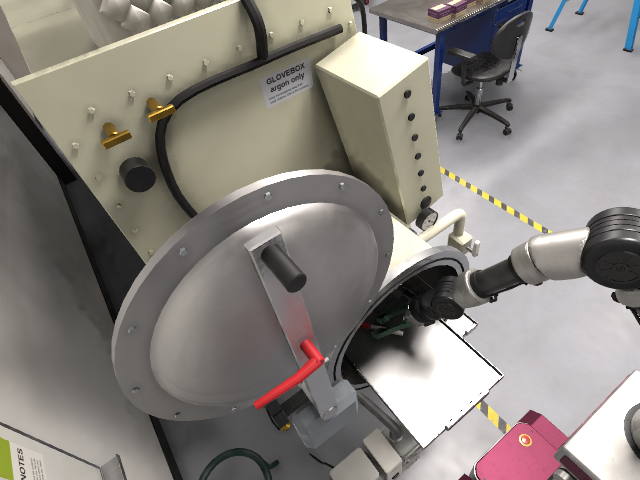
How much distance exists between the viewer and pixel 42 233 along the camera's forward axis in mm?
2198

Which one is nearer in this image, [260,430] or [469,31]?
[260,430]

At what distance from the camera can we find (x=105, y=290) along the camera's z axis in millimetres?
2784

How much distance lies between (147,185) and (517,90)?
3.91 meters

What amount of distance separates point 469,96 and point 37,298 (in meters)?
3.51

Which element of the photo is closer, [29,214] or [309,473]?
[309,473]

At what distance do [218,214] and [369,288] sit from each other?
1.064ft

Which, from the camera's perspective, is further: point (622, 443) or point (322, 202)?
point (622, 443)

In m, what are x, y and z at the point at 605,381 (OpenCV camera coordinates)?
(1.400, 0.694, 1.976)

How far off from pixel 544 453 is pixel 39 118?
6.344ft

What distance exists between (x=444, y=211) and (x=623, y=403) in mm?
2041

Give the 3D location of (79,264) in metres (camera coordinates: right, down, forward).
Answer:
(-1.528, 0.156, 2.560)

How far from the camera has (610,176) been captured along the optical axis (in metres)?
2.88

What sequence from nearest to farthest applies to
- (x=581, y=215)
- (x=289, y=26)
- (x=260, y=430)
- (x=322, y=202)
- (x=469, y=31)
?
(x=322, y=202) < (x=289, y=26) < (x=260, y=430) < (x=581, y=215) < (x=469, y=31)

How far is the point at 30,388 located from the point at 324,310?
1075 millimetres

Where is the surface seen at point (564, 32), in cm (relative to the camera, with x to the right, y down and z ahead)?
(266.1, -225.9, 438.6)

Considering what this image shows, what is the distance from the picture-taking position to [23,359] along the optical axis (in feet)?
4.03

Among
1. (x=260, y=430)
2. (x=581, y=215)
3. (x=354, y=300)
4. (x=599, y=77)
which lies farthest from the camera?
(x=599, y=77)

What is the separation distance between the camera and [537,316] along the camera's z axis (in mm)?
2252

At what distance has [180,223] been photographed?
95.2cm

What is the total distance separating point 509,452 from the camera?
1604mm

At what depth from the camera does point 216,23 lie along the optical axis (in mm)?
750

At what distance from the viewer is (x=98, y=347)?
195.3 cm
